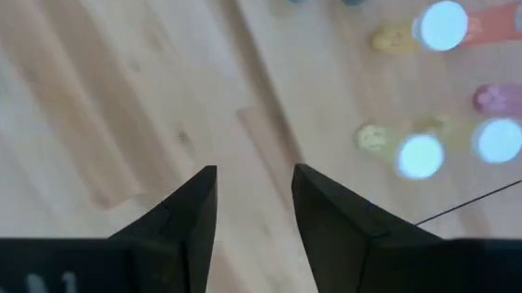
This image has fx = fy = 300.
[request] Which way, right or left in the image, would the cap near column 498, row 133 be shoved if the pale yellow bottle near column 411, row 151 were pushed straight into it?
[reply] right
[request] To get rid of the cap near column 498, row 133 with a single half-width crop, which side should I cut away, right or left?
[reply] right
